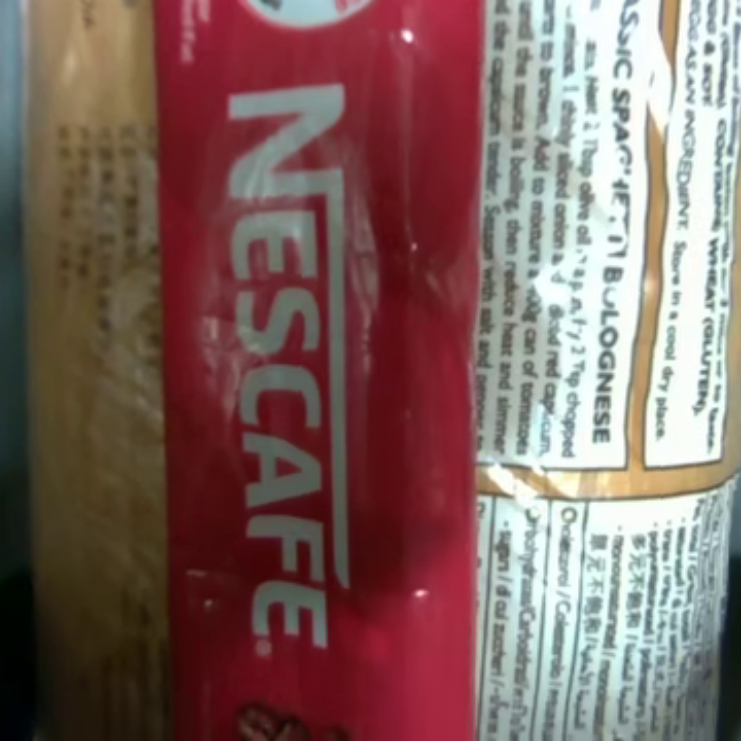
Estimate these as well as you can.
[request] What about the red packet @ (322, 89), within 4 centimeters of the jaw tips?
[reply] No
